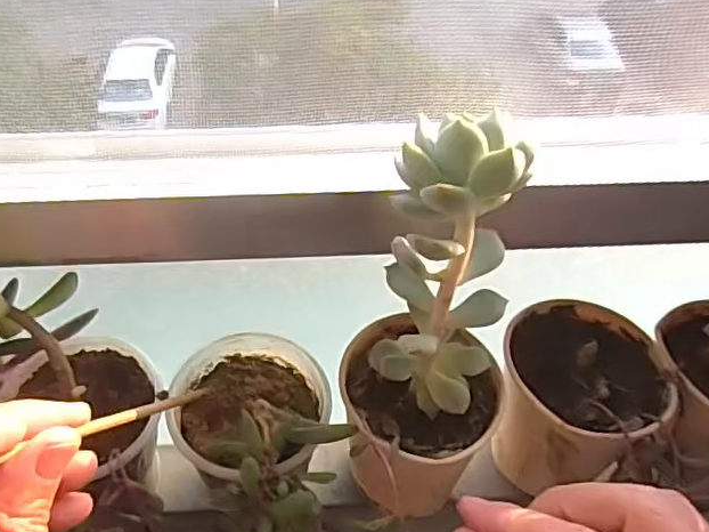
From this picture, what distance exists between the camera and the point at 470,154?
0.649ft

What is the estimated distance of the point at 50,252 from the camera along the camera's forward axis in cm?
26.7

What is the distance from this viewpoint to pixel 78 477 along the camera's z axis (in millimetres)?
195

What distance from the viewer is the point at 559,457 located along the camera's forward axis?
30.4 centimetres

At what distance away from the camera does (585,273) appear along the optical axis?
37.0cm

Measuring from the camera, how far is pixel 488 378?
11.67 inches

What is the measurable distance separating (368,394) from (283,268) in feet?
0.285

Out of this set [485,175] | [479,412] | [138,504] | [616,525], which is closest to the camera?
[485,175]

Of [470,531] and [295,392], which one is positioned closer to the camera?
[470,531]

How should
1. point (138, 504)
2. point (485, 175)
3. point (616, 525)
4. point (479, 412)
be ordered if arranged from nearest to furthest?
point (485, 175), point (616, 525), point (138, 504), point (479, 412)

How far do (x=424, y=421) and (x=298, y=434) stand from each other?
0.184 feet

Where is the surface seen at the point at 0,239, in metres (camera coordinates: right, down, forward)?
(-0.139, -0.010, 0.249)

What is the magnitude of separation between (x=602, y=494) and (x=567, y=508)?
13mm

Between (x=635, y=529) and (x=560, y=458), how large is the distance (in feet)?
0.276

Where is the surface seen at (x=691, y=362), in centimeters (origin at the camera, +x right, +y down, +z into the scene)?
(15.8, 4.5, 32.5)

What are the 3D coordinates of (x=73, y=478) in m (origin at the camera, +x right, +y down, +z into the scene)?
(-0.085, 0.064, 0.194)

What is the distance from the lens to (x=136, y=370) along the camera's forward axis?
29.7 cm

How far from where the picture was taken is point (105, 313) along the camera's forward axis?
0.342 m

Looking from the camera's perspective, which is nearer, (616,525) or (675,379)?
(616,525)

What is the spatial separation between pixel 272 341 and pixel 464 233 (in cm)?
12.3

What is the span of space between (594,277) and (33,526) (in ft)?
0.985

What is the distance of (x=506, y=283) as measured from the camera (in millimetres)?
368

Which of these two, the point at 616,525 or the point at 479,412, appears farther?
the point at 479,412
